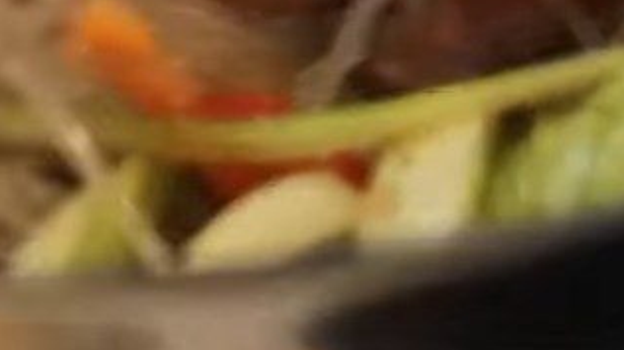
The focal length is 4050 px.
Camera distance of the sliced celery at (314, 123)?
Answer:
The sliced celery at (314, 123) sits about 36.9 centimetres away.
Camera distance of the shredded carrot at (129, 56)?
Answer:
Maybe 37.5 centimetres.
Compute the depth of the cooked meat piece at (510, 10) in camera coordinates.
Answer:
Estimated at 38.7 centimetres.
